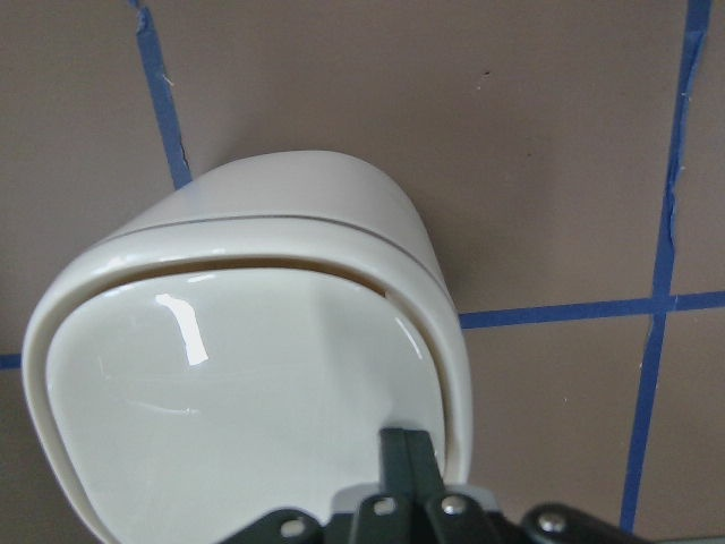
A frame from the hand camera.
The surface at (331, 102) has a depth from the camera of 24.3 centimetres.
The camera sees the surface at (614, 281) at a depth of 27.9 centimetres.
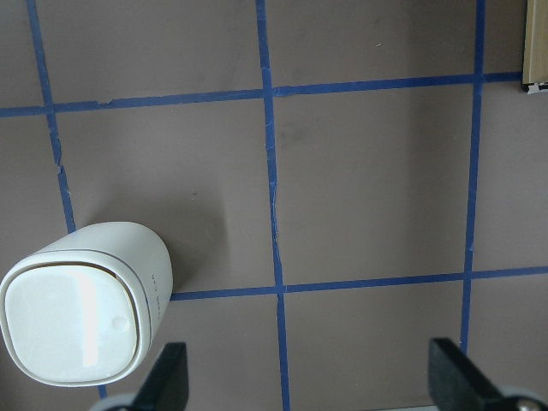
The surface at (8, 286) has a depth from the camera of 34.6 centimetres.
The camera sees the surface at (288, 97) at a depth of 44.1 centimetres.
